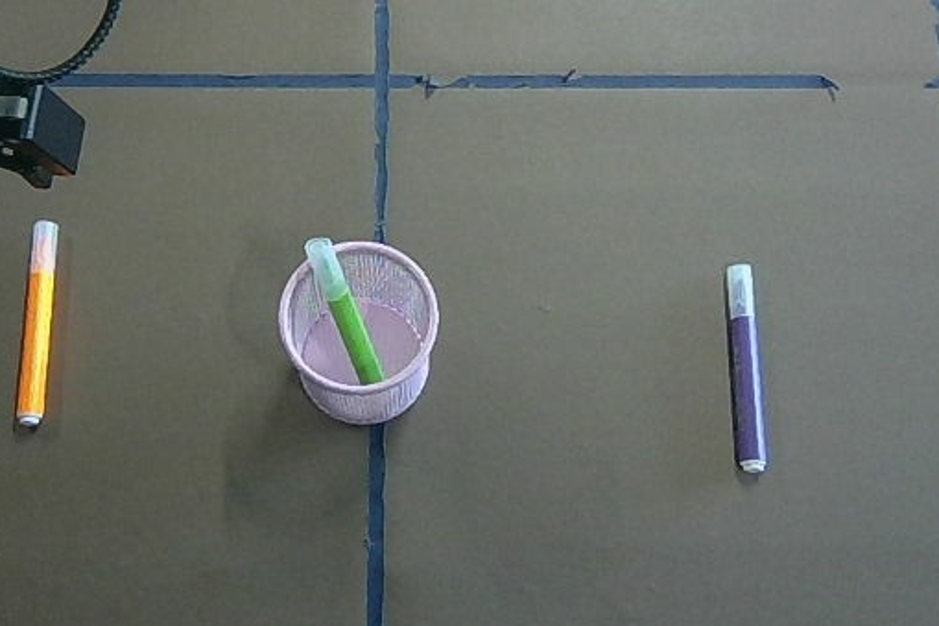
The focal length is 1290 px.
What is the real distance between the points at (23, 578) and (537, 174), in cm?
41.6
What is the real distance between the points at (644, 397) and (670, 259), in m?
0.10
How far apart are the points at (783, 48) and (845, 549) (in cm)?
34.3
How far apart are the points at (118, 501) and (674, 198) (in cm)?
41.0
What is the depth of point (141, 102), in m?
0.89
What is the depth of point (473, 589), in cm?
78.0
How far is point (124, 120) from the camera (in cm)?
88.9
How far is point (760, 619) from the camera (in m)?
0.77
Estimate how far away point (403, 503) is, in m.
0.80
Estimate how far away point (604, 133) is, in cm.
88.6
